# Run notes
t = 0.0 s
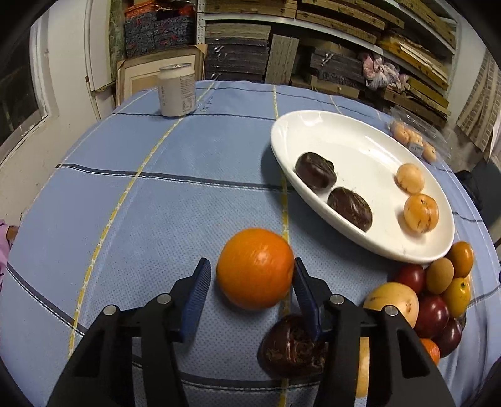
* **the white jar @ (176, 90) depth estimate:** 24 centimetres
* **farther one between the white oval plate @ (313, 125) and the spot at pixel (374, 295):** the white oval plate @ (313, 125)
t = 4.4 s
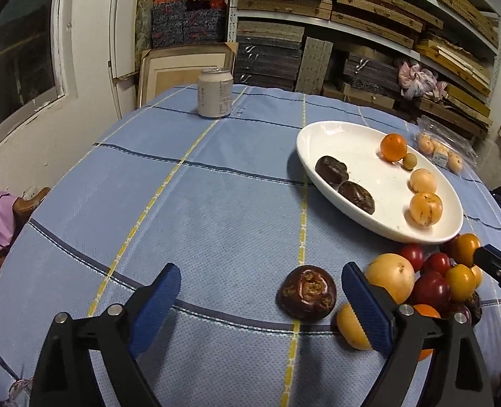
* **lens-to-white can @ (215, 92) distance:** 34 centimetres
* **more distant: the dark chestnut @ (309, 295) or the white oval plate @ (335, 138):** the white oval plate
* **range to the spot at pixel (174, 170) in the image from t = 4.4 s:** 26 centimetres
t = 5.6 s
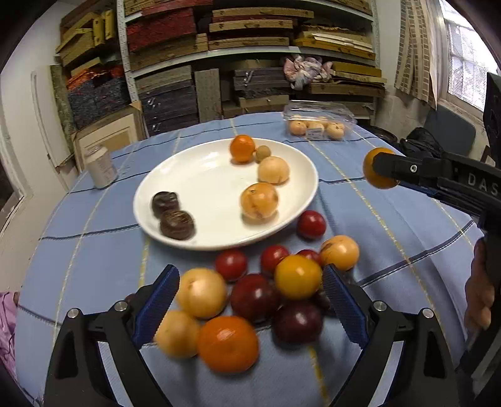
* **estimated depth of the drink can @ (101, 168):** 31 centimetres
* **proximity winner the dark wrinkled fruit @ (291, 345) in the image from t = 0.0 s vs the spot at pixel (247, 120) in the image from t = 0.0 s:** the dark wrinkled fruit @ (291, 345) in the image from t = 0.0 s
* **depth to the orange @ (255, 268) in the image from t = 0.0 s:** 9 centimetres
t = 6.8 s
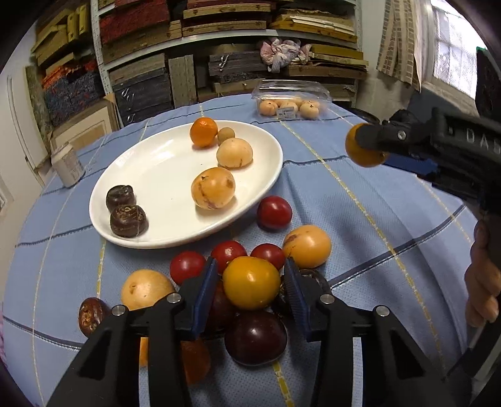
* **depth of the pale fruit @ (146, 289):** 11 centimetres
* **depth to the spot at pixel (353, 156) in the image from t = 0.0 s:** 23 centimetres
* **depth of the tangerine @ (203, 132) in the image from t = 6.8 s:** 27 centimetres
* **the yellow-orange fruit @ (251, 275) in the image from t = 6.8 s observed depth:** 11 centimetres
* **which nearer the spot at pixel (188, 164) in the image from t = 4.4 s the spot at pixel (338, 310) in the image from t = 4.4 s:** the spot at pixel (338, 310) in the image from t = 4.4 s
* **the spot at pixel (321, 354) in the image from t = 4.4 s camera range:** 12 centimetres
